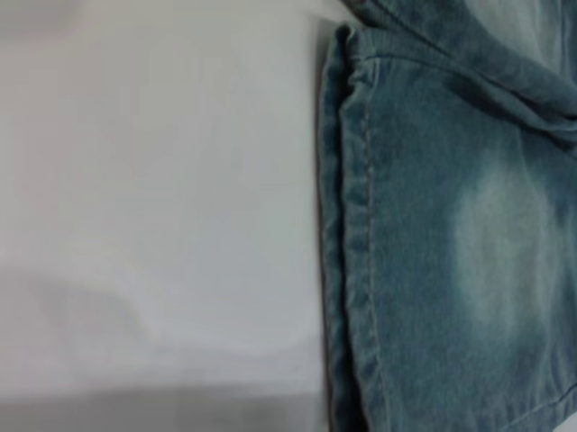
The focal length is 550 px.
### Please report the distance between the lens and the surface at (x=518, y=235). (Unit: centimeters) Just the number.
33.1

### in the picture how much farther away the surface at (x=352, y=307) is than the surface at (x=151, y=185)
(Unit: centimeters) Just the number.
5.6

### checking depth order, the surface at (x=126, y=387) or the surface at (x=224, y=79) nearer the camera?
surface at (x=126, y=387)

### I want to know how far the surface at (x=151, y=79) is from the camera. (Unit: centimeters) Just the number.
15.2

